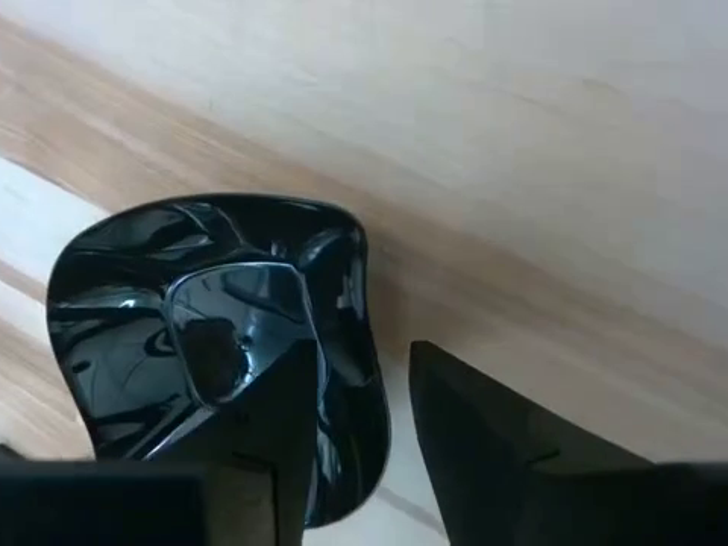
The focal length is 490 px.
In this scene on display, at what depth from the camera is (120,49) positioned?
4.53 inches

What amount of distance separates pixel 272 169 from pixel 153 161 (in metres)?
0.035

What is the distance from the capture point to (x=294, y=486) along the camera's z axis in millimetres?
73

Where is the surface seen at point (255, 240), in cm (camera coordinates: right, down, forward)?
(-2.2, -0.7, 10.0)

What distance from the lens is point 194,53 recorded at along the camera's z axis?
0.110m

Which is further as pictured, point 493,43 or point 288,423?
point 493,43

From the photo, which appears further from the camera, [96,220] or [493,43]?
[96,220]

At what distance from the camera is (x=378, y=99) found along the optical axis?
0.103 meters

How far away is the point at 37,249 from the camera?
0.506 ft

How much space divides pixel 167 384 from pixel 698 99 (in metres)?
0.120

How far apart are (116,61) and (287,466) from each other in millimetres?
107

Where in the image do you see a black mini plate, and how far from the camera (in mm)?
(213, 349), 109 mm

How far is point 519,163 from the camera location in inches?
3.94

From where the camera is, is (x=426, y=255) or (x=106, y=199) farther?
(x=106, y=199)

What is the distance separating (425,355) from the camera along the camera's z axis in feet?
0.321

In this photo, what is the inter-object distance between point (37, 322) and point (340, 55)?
14.9 centimetres

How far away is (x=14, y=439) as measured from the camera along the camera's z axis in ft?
0.698

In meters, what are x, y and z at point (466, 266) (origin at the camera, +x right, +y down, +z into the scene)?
(0.022, -0.001, 0.112)
